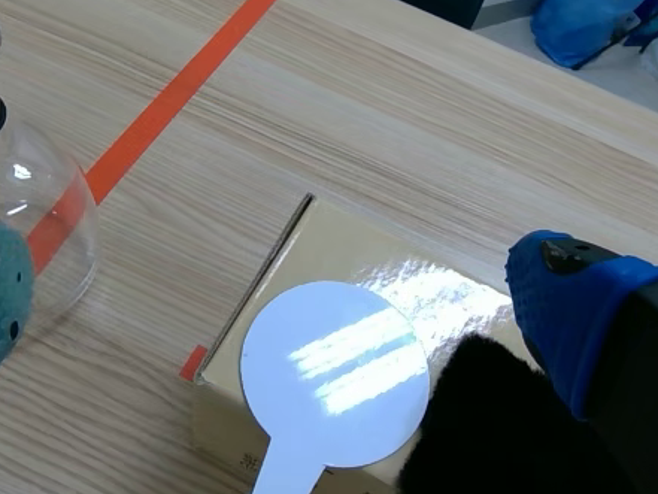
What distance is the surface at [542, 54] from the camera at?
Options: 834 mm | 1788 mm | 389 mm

1788 mm

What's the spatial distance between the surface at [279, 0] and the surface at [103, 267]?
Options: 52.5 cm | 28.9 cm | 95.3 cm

28.9 cm

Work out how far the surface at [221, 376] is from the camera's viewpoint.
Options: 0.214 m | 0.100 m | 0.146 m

0.214 m

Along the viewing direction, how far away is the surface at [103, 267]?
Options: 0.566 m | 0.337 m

0.337 m

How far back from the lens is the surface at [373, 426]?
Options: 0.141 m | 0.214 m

0.214 m

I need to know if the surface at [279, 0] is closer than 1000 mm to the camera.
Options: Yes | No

Yes

